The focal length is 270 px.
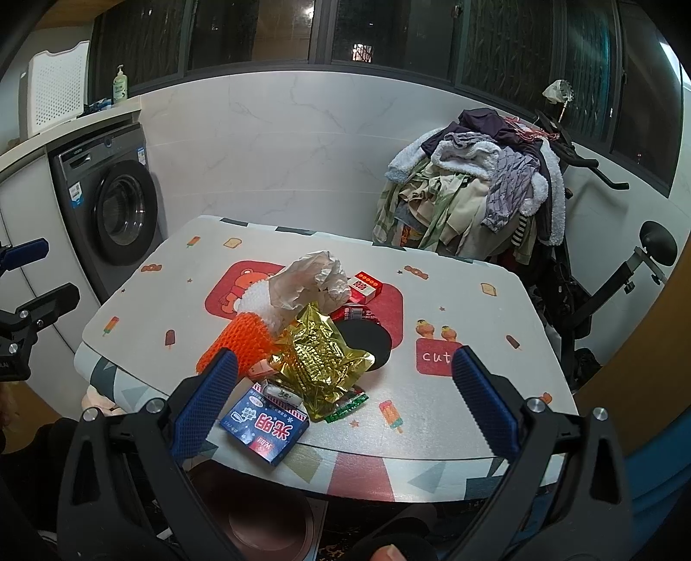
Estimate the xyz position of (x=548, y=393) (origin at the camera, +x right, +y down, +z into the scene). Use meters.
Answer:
(0.375, 0.216, 0.349)

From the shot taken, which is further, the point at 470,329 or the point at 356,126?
the point at 356,126

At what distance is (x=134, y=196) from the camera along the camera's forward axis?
37.56 inches

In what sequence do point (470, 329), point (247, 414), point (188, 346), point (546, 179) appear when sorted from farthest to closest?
point (546, 179) → point (470, 329) → point (188, 346) → point (247, 414)

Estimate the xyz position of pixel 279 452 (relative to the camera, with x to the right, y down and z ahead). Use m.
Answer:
(-0.076, 0.201, 0.250)

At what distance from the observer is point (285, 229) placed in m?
0.715

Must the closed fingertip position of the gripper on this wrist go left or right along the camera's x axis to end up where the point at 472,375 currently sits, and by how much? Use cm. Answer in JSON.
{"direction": "right", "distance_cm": 4.8}

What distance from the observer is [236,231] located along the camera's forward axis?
0.688 m

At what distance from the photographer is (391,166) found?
1.104 metres

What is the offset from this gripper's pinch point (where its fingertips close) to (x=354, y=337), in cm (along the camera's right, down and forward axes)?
(1.2, 5.0, 24.5)

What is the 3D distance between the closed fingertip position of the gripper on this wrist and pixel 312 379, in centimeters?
22.5

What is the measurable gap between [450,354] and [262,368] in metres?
0.311

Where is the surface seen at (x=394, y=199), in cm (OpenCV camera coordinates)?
(22.1, -35.1, 115.3)

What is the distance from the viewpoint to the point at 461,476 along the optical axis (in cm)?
25.7

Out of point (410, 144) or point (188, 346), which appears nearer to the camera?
point (188, 346)

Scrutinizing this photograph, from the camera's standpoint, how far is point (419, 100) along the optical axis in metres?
1.026

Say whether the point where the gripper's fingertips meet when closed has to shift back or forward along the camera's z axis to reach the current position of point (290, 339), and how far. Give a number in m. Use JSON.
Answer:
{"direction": "forward", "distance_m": 0.224}

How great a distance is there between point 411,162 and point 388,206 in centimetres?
24.9

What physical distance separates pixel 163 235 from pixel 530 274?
2.002 metres

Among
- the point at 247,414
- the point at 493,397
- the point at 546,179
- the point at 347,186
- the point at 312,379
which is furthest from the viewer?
the point at 347,186

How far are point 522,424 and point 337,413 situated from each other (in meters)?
0.309

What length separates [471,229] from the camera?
31.25 inches

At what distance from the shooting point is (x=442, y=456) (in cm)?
28.2

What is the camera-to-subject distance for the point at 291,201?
1.300 meters

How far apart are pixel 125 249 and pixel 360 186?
1.182 meters

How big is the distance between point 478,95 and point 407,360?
1.469 meters
